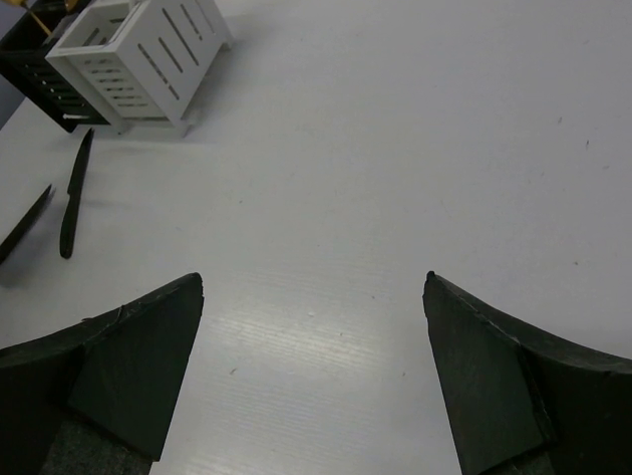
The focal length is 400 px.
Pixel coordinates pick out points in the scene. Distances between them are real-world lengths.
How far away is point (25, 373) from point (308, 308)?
295mm

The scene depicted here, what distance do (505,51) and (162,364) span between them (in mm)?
479

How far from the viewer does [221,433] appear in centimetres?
32.3

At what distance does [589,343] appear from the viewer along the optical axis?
28.0 centimetres

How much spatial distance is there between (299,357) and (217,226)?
173mm

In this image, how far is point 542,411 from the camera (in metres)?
0.066

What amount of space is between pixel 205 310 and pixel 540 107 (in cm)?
38.8

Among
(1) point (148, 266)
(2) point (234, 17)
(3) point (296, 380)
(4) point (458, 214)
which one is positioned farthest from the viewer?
(2) point (234, 17)

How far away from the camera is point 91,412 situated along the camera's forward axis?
3.20 inches

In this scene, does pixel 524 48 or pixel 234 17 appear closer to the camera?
pixel 524 48

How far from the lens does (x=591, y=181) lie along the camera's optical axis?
33.6cm

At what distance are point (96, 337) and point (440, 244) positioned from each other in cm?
30.6

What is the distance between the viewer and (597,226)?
1.040ft

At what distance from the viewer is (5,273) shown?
0.482 metres

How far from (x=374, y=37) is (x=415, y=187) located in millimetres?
246

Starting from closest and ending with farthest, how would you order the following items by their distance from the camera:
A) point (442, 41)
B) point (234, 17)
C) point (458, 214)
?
1. point (458, 214)
2. point (442, 41)
3. point (234, 17)

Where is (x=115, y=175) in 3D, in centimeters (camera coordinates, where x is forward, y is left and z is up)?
(51.4, 26.0, 8.1)

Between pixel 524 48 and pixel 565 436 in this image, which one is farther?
pixel 524 48

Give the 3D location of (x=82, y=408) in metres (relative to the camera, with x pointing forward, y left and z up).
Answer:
(0.079, 0.046, -0.034)

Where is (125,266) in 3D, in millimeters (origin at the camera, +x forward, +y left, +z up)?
(436, 209, -32)

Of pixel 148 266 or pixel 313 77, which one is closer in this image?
pixel 148 266

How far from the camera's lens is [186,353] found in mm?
135

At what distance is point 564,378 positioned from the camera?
2.36 inches
